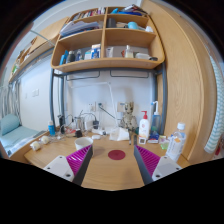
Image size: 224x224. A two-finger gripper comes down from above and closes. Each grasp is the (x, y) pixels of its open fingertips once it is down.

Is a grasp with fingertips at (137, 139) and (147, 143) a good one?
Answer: Yes

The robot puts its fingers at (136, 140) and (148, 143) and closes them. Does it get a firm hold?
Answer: Yes

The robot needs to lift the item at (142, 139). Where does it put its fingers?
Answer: [[137, 141], [146, 143]]

